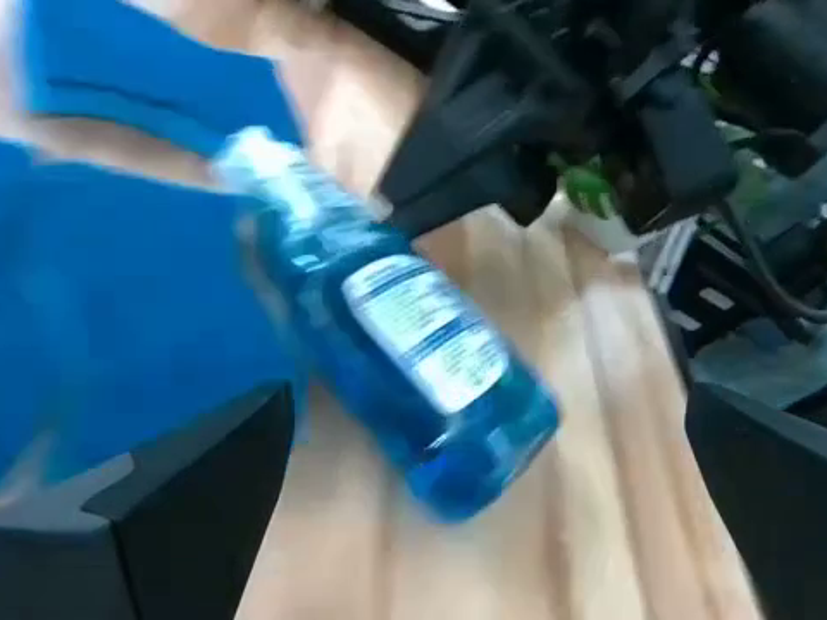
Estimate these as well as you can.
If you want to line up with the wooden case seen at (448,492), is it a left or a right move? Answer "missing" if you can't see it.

missing

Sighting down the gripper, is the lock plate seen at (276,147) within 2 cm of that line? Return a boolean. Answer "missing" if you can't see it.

missing

